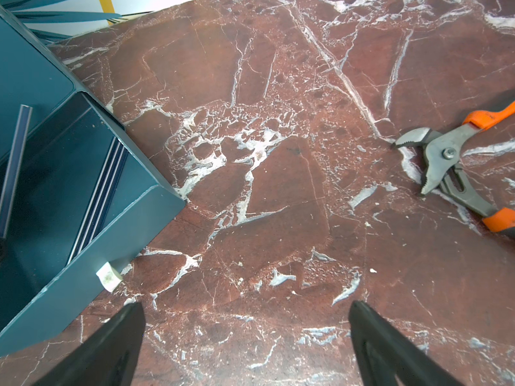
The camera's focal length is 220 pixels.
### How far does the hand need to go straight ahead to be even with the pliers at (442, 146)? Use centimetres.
14.5 cm

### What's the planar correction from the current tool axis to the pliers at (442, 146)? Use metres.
0.190 m right and 0.029 m up

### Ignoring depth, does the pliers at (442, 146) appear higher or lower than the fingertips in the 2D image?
higher

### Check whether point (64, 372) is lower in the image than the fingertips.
yes

